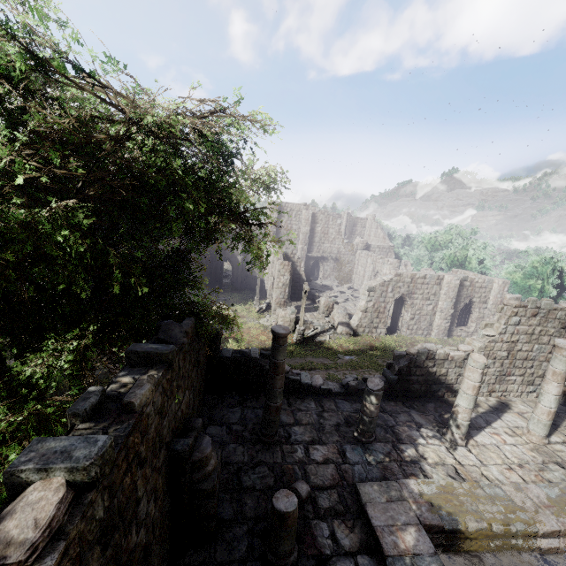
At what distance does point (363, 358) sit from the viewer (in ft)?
66.5

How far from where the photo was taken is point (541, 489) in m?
8.45

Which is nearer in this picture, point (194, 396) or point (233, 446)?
point (194, 396)

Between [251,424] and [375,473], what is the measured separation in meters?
4.32

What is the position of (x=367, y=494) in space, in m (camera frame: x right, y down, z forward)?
(2.28, 5.73, 7.65)

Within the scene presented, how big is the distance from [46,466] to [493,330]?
51.2 feet

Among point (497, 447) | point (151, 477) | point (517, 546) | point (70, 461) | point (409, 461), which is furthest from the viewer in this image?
point (497, 447)

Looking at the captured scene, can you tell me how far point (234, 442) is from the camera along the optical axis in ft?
30.8

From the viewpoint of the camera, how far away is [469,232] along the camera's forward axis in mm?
46094

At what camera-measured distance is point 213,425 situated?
9.94 meters

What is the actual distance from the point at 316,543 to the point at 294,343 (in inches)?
608

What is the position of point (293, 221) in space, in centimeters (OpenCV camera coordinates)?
(150, -909, 4188)

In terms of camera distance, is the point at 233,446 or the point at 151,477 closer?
the point at 151,477

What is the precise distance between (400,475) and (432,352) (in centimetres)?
550

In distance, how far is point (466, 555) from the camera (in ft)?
22.7

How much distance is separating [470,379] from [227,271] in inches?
2075

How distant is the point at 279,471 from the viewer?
849cm

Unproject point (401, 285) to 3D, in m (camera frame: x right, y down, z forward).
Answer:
(10.25, 0.19, 24.56)

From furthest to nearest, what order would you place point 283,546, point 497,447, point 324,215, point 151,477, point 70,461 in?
point 324,215
point 497,447
point 283,546
point 151,477
point 70,461

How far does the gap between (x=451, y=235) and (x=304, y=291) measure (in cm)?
3704

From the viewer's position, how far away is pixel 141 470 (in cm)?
402

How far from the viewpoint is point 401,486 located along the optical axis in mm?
7965

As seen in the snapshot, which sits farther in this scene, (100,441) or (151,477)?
(151,477)
